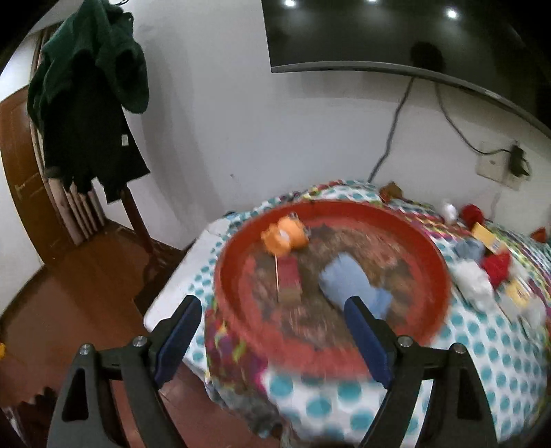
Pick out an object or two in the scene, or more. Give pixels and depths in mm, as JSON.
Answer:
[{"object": "orange toy animal", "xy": [284, 236], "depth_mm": 306}, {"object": "round red tray", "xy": [427, 248], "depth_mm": 263}, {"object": "light blue cloth", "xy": [355, 283], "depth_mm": 224}, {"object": "small maroon box", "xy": [289, 279], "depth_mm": 252}]

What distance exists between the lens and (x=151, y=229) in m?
1.31

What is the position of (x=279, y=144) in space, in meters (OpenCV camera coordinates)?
(0.020, -0.265, 0.559)

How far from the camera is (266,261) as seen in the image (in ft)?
1.07

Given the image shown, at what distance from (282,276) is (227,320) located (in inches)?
3.48

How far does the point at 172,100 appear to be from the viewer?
2.039ft

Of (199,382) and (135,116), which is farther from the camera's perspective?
(135,116)

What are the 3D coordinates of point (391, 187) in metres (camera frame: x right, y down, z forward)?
(0.300, -0.126, 0.460)

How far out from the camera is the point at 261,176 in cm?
65.3

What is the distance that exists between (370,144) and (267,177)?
1.080ft

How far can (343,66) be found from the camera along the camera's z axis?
29.2 cm

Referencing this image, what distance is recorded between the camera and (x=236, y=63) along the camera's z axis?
17.75 inches

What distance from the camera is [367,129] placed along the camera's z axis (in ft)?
1.39

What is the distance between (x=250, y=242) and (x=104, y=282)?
4.963 ft

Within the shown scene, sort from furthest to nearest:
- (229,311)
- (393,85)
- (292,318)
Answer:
(393,85) → (292,318) → (229,311)

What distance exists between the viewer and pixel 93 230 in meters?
1.76

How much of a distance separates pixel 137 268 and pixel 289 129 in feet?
4.50

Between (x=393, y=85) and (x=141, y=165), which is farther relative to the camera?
(x=141, y=165)
